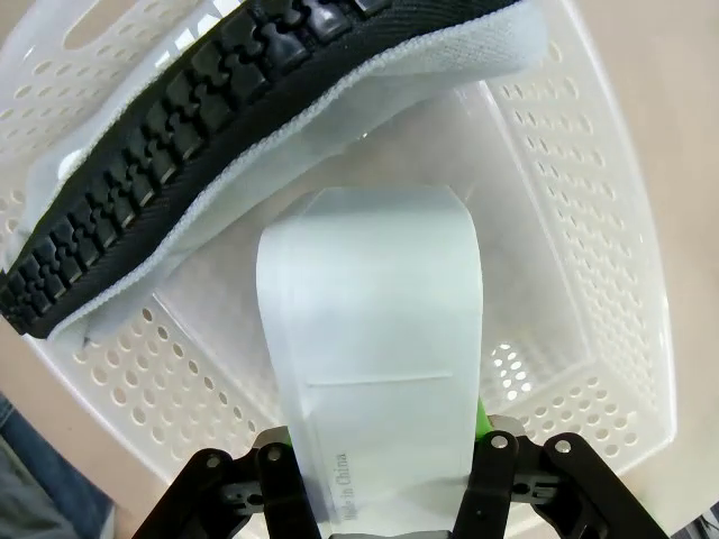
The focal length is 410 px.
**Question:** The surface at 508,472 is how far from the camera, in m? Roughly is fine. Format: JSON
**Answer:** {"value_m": 0.09}

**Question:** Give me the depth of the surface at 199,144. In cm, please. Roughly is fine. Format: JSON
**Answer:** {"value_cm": 7}

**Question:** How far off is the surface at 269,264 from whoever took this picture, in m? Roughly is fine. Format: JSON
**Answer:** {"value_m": 0.08}

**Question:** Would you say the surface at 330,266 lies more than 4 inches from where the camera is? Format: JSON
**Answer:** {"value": false}

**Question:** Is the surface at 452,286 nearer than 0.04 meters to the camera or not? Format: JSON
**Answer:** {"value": false}

